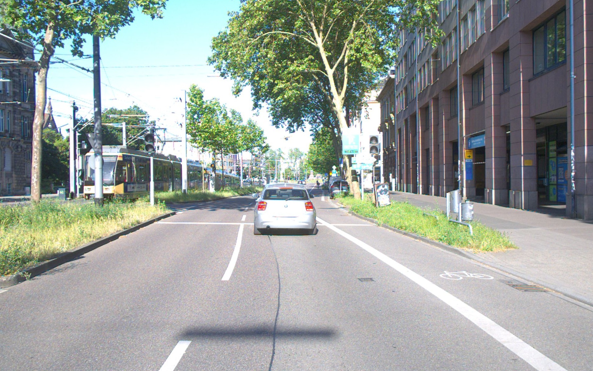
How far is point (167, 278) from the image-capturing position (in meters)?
8.24

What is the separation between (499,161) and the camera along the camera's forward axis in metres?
25.4

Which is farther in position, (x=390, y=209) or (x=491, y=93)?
(x=491, y=93)

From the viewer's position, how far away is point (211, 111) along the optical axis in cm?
4204

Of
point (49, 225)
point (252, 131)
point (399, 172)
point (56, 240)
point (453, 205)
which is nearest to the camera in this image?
point (56, 240)

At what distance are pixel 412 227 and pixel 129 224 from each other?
825cm

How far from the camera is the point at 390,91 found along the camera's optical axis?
2679 inches

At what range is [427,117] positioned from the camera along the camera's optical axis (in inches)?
1826

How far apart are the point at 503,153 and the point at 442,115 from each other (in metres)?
12.4

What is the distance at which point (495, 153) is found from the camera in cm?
2586

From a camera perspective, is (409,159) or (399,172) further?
(399,172)

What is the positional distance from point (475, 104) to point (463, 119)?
1281mm

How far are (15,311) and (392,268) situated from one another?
586cm

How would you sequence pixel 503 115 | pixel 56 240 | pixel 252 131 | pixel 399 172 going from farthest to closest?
pixel 252 131 → pixel 399 172 → pixel 503 115 → pixel 56 240

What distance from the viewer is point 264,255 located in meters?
10.8

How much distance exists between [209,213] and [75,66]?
8177 millimetres

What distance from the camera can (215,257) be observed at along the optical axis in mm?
10401

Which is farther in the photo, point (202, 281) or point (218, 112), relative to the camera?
point (218, 112)

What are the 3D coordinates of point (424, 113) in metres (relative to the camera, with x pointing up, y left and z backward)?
(6.11, -11.48, -46.36)

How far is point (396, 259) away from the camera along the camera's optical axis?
1036cm

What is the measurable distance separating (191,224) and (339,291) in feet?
36.5

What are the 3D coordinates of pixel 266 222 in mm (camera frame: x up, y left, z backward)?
(-912, 781, -13603)

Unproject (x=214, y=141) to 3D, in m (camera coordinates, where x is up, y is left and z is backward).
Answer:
(3.94, 7.76, -49.17)
